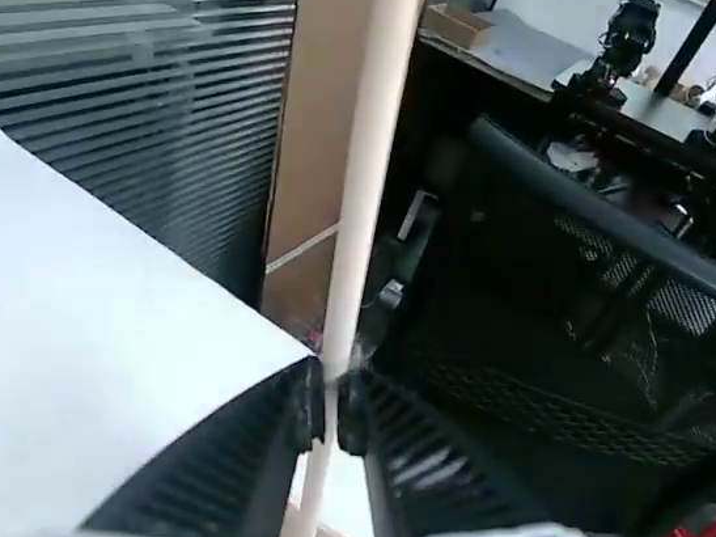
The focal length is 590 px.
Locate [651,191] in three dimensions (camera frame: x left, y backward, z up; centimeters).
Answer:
(-61.5, -124.7, 16.0)

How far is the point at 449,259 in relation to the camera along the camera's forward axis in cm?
61.1

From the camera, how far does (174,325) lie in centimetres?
49.1

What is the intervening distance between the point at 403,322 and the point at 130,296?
335mm

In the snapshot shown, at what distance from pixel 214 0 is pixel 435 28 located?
31.88 inches

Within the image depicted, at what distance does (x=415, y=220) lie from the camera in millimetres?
2011

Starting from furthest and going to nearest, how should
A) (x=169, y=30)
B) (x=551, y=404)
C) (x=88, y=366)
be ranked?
(x=169, y=30) → (x=551, y=404) → (x=88, y=366)

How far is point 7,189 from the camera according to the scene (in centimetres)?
55.8

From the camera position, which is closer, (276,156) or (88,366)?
(88,366)

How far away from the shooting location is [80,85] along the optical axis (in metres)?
0.829

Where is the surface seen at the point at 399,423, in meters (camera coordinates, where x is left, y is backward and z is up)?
(-0.008, -0.107, -0.028)

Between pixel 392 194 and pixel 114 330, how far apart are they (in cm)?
149.8

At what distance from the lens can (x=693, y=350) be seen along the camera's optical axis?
51.6 cm

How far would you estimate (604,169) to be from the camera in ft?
4.172

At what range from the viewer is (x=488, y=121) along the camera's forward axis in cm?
51.2

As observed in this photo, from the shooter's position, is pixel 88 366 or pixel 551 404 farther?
pixel 551 404

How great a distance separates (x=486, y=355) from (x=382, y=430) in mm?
586
